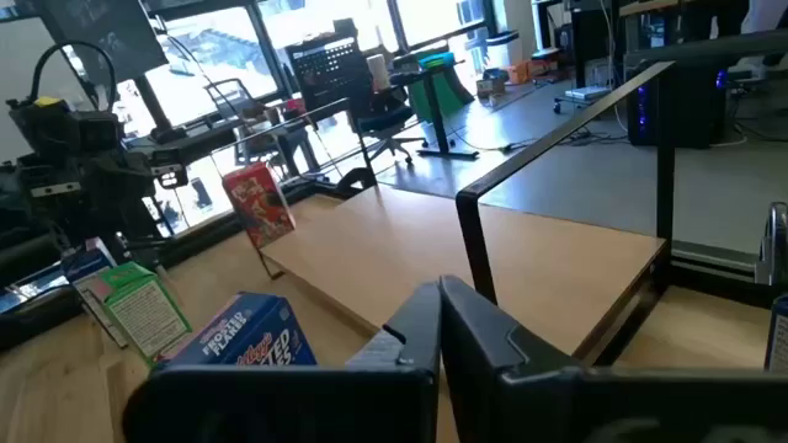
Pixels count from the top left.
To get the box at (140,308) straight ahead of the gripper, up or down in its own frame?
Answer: down
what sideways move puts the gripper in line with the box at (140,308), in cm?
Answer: 22.8 centimetres left
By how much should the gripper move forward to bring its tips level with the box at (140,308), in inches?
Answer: approx. 7.4 inches
